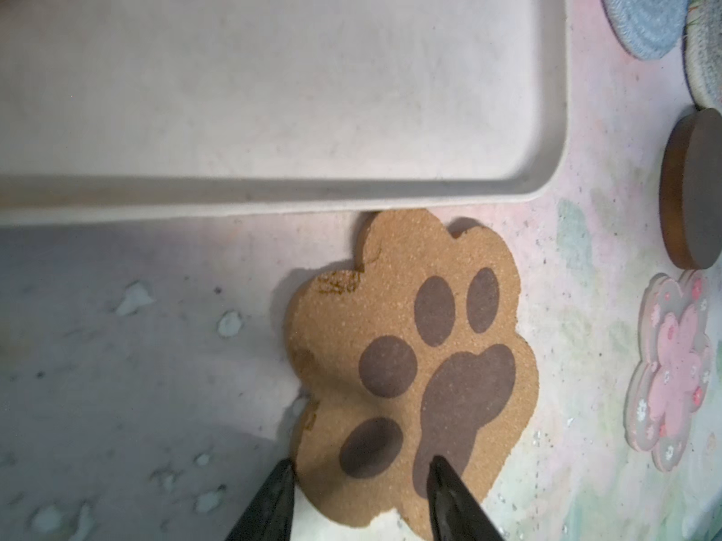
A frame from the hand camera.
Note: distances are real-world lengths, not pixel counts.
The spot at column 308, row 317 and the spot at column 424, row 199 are 5.4 centimetres apart.
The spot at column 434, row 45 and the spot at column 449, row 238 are 6.6 centimetres apart.
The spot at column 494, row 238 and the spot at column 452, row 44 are 7.1 centimetres apart.
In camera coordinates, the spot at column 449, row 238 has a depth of 11.8 centimetres.
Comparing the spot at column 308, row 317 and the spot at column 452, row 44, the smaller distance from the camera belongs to the spot at column 308, row 317.
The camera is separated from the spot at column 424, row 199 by 10.7 centimetres.
